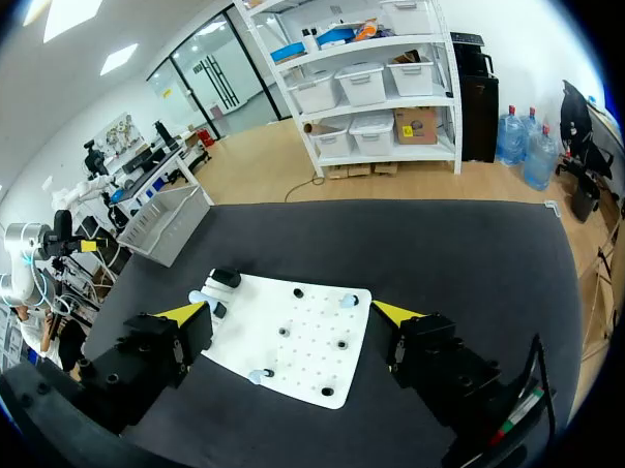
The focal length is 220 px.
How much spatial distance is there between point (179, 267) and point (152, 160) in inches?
71.78

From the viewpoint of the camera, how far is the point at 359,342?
233 millimetres

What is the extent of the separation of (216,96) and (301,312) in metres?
4.239

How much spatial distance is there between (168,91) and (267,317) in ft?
16.090

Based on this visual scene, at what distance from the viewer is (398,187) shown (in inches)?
57.43

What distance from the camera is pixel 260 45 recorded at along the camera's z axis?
102.5cm

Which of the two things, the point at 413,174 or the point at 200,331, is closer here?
the point at 200,331

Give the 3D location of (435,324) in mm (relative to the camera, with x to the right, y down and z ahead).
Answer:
(46, 34, 67)

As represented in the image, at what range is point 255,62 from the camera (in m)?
2.554

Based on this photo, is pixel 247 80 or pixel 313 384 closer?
pixel 313 384

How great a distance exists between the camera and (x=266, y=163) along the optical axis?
2.377m

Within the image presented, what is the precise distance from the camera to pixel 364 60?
124.4 centimetres

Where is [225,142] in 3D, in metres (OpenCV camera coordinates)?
(-1.629, -1.744, 3.640)

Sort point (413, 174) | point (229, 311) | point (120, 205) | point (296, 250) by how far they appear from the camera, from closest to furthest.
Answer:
point (229, 311) → point (296, 250) → point (413, 174) → point (120, 205)

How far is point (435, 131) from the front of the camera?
1284 millimetres

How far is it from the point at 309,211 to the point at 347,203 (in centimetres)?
7.4

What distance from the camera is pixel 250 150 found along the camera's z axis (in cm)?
284.3

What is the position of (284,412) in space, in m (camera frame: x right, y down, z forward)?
(-0.029, 0.219, 0.199)

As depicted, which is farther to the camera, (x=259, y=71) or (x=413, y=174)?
(x=259, y=71)

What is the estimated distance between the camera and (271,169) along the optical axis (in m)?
2.239

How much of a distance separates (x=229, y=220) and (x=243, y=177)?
203.2 cm

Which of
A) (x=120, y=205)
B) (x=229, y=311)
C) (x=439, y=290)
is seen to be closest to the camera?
(x=439, y=290)

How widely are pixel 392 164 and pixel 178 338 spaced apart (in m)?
1.744
